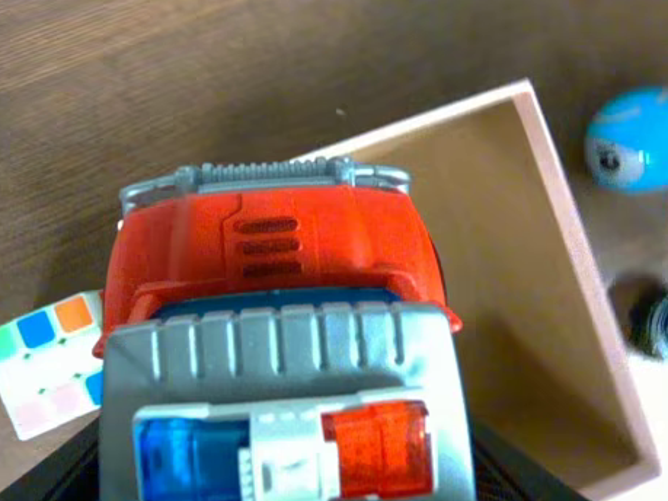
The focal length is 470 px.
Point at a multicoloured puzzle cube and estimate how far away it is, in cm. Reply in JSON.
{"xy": [45, 369], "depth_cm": 23.0}
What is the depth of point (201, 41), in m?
0.297
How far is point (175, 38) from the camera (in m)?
0.296
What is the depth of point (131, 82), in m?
0.293
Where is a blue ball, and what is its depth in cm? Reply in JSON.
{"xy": [646, 130], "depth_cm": 26.8}
